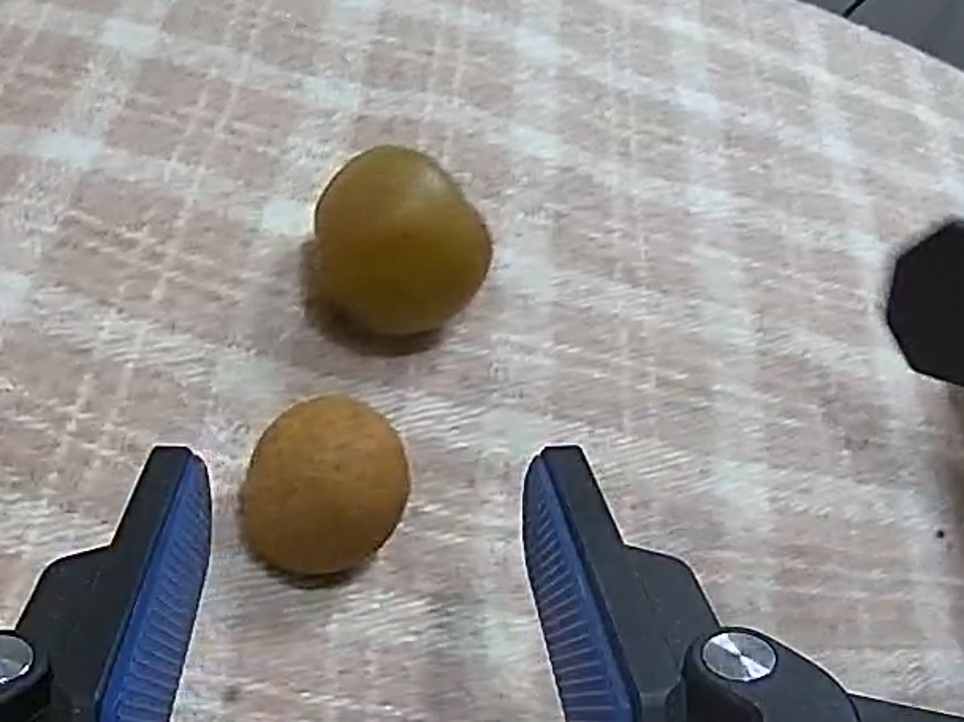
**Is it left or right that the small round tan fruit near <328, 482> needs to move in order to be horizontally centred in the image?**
right

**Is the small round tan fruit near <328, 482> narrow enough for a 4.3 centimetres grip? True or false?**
true

